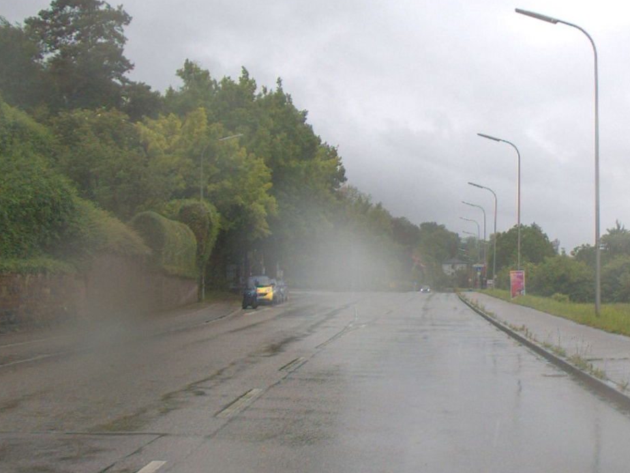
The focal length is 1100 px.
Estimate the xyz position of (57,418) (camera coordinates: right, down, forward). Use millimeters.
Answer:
(-2698, 1837, 11927)

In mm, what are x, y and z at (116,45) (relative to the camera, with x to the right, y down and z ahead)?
(-12506, -11545, 72440)

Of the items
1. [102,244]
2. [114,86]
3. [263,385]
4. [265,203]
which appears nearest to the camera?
[263,385]

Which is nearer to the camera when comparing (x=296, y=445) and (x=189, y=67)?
(x=296, y=445)

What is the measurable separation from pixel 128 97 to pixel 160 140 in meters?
5.73

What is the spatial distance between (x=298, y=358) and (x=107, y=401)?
6.75 meters

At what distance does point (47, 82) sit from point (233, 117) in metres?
12.2

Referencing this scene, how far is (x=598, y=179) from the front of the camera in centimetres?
3198

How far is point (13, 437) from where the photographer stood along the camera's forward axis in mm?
10548

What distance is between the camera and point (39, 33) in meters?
72.6

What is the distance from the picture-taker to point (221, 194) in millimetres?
64745

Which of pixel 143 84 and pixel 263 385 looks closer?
pixel 263 385

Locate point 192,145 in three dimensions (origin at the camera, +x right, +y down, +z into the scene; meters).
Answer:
(-6.82, -4.89, 63.47)

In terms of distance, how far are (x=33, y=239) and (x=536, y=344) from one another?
45.9 feet

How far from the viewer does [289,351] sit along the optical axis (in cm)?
2209

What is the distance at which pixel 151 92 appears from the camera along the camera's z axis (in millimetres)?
72198

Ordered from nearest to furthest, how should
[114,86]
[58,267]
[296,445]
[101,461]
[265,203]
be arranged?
[101,461] → [296,445] → [58,267] → [265,203] → [114,86]

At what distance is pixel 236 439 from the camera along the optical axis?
10328 mm

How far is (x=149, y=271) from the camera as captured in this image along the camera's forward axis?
131 feet

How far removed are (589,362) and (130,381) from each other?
7245mm

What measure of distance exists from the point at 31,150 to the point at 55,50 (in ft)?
145

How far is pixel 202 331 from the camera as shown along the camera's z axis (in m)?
30.0

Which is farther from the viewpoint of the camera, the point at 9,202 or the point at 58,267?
the point at 58,267
